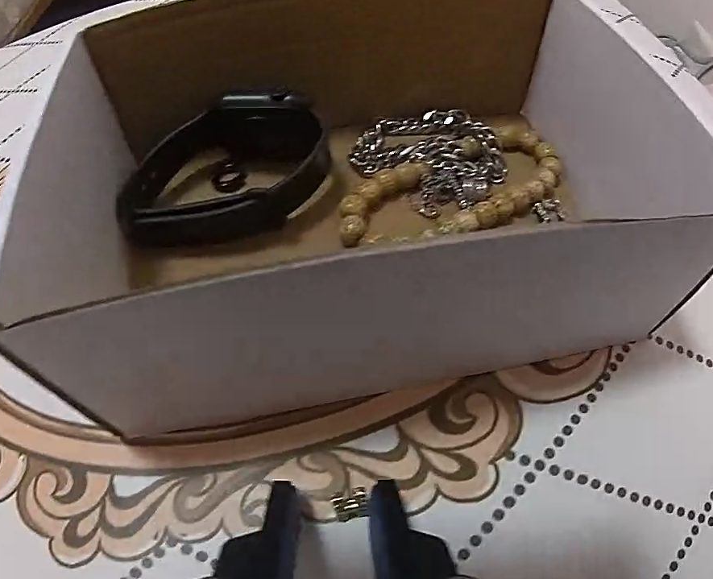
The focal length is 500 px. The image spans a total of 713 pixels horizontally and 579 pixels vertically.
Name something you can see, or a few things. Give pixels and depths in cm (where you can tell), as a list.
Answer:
- black watch band (230, 174)
- beaded bracelet (487, 206)
- small gold ring (347, 506)
- open cardboard box (366, 335): 10.4 cm
- silver chain (430, 142)

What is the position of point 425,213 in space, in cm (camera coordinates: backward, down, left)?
(-16.8, -2.6, -2.4)

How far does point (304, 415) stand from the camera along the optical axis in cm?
13.4

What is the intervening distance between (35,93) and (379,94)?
0.681 ft

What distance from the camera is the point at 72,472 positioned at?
0.402 feet

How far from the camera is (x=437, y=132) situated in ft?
0.64

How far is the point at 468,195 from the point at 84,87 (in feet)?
0.44

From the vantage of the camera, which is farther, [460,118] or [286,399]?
[460,118]

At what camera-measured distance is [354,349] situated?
0.11 metres

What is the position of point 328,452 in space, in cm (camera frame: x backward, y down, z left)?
(-12.9, 4.4, 0.8)

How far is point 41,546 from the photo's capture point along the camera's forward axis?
109mm

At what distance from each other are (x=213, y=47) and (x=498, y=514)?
0.564 feet

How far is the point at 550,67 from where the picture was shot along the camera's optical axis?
0.570 feet

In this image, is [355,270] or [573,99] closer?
[355,270]

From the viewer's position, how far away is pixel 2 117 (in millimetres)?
223

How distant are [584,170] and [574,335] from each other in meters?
0.07

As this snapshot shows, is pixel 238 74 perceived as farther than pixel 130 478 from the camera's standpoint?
Yes

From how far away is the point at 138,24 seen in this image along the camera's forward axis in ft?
0.45
